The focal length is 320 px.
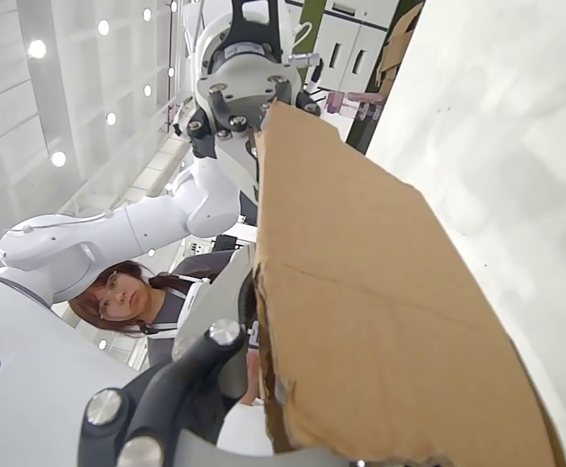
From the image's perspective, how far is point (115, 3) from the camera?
495.0cm

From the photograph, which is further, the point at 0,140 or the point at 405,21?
the point at 0,140

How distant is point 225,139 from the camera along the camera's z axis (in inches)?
8.08

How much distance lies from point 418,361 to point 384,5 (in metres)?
1.204

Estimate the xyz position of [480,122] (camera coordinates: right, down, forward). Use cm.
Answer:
(19.0, -10.8, 30.8)

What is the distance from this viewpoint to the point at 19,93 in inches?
150.07

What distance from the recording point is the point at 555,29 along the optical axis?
0.756ft

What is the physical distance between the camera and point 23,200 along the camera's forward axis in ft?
13.903

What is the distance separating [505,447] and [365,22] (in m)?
1.250

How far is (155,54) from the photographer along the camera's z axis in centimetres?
615.9

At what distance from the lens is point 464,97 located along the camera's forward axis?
339 mm

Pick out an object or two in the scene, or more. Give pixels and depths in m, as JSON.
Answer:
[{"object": "carton", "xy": [364, 303], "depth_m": 0.081}]

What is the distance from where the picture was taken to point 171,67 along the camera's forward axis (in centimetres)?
651.0

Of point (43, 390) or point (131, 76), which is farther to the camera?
point (131, 76)

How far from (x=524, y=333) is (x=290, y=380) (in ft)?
0.755

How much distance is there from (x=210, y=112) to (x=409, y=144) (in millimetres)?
339

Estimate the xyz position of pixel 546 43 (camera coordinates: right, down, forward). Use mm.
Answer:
(204, -148, 238)

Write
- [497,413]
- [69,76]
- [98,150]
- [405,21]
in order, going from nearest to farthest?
[497,413], [405,21], [69,76], [98,150]
